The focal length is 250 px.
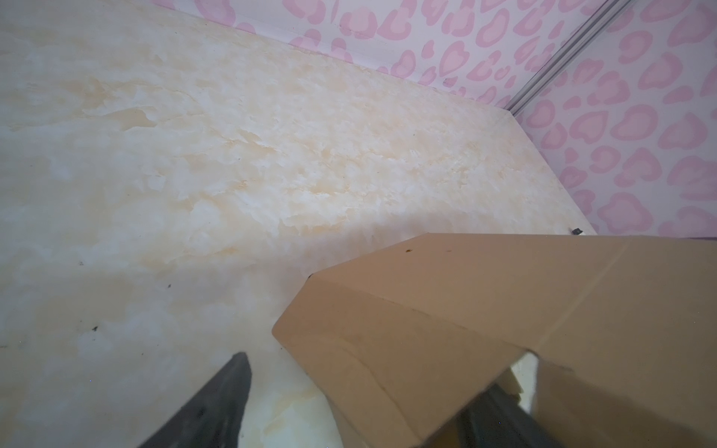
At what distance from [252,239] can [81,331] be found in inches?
5.05

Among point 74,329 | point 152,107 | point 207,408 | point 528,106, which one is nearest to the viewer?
point 207,408

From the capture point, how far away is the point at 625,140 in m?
0.568

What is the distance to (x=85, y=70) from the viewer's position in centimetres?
26.6

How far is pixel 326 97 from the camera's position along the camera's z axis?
410mm

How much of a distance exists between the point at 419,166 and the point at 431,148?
0.066 meters

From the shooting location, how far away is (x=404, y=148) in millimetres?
427

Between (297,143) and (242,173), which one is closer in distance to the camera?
(242,173)

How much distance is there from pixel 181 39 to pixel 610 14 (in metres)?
0.873

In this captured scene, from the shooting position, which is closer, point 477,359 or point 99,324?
point 477,359

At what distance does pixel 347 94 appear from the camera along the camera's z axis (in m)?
0.440

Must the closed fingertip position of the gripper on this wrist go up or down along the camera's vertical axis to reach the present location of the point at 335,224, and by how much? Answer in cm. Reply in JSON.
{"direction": "up", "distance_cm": 5.0}

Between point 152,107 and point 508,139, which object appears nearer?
point 152,107

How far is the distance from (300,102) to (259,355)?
32.3 centimetres

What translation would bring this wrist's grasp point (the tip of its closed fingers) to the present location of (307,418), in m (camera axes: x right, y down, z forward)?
(-0.032, 0.092, 0.102)

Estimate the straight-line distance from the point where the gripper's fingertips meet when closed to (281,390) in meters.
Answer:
0.137

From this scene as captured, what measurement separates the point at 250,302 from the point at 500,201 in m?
0.459

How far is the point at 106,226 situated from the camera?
8.09 inches

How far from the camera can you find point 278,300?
0.753 ft

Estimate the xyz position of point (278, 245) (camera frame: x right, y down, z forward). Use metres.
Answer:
(-0.072, 0.021, 0.256)

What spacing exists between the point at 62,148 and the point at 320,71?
0.352m

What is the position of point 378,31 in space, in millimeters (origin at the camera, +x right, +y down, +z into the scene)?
(58, -357, 497)

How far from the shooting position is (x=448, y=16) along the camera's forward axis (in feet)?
1.663

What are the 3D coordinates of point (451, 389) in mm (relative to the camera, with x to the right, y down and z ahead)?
(30, 45, 72)

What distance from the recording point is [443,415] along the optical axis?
6.8 cm

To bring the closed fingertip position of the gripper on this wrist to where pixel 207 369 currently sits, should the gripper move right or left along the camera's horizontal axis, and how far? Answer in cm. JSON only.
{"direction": "left", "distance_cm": 10.5}

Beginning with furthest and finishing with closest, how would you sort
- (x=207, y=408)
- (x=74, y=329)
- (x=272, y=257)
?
1. (x=272, y=257)
2. (x=74, y=329)
3. (x=207, y=408)
